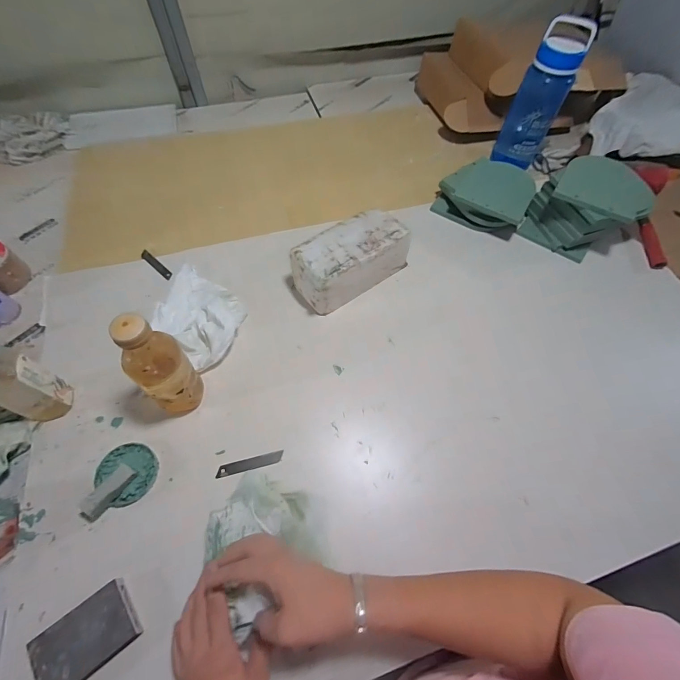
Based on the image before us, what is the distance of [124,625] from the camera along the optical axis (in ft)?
1.314

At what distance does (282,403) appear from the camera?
567mm

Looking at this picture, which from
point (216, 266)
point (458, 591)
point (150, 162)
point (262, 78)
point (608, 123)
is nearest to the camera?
point (458, 591)

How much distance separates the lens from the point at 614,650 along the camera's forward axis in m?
0.224

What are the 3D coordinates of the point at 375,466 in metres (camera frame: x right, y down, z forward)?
(0.055, 0.194, 0.520)

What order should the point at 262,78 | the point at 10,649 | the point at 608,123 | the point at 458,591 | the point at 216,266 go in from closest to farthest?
1. the point at 458,591
2. the point at 10,649
3. the point at 216,266
4. the point at 608,123
5. the point at 262,78

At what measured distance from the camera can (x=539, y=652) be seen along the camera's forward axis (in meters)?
0.289

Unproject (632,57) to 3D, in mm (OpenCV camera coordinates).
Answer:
(908, -876, 1053)

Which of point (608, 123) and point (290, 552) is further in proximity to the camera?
point (608, 123)

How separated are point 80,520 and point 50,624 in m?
0.113

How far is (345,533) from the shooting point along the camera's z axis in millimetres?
464

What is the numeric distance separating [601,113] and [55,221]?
1397 millimetres

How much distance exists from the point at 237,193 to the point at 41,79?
2.307 ft

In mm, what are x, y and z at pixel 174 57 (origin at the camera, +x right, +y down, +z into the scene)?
(-446, -761, 914)

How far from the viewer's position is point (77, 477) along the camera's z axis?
19.33 inches

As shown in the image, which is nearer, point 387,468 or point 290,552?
point 290,552

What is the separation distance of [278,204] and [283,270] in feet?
0.717

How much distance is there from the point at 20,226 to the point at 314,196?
0.659 metres

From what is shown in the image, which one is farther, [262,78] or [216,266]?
[262,78]

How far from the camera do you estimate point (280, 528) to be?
43.3 cm

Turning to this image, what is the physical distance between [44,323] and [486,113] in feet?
3.600

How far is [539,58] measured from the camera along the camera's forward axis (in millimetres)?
705

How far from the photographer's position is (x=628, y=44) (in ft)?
3.477
